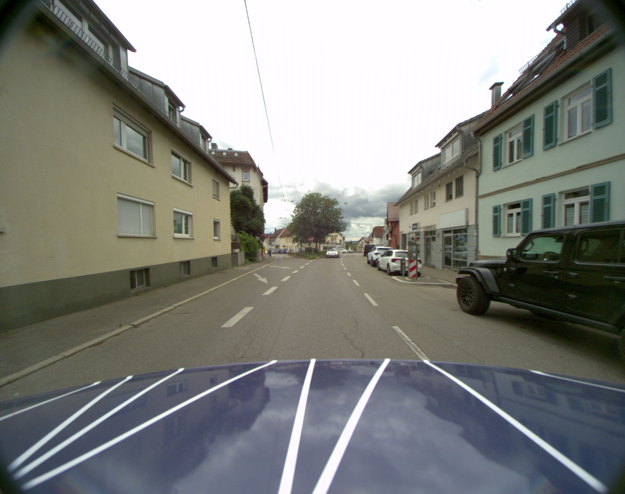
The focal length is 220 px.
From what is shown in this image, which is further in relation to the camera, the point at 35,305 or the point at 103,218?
the point at 103,218

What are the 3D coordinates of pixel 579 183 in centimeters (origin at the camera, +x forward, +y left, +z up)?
(666, -805, 200)

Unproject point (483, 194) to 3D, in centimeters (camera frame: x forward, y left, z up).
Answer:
(1057, -815, 264)

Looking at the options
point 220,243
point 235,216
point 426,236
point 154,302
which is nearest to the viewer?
point 154,302

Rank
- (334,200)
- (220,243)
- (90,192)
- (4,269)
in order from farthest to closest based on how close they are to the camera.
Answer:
1. (334,200)
2. (220,243)
3. (90,192)
4. (4,269)

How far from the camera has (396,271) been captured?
11.5 m

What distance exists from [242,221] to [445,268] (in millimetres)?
20244

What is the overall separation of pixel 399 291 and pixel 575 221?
18.7ft

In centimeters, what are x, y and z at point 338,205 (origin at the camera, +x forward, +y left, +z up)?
(3766, -419, 760)

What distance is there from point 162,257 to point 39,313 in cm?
450

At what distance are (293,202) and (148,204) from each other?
1212 inches

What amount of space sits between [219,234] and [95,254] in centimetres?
952

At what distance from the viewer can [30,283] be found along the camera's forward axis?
483cm

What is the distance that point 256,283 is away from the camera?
36.0 ft

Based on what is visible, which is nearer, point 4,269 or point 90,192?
point 4,269

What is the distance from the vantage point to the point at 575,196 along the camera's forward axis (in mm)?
6869

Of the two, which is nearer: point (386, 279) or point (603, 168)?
point (603, 168)

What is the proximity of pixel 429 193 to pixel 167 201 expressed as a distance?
668 inches

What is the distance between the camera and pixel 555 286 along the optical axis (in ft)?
10.8

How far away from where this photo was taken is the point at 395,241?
34.5 m

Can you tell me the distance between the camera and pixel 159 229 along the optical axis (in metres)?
9.12

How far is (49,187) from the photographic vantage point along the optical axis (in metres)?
5.21

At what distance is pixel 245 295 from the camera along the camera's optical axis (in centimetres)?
823
